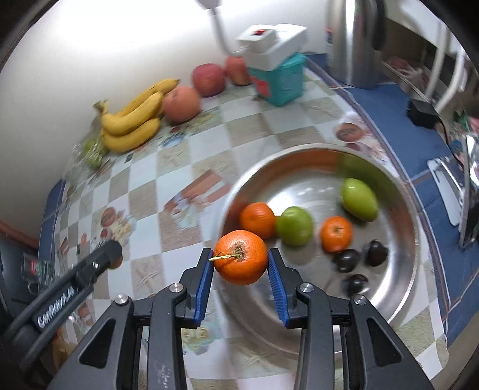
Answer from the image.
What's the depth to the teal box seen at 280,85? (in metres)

Approx. 0.230 metres

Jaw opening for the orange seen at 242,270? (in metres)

Approx. 0.034 metres

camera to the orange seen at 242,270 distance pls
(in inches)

Approx. 4.0 inches

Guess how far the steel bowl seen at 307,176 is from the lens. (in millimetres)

Approx. 209 millimetres

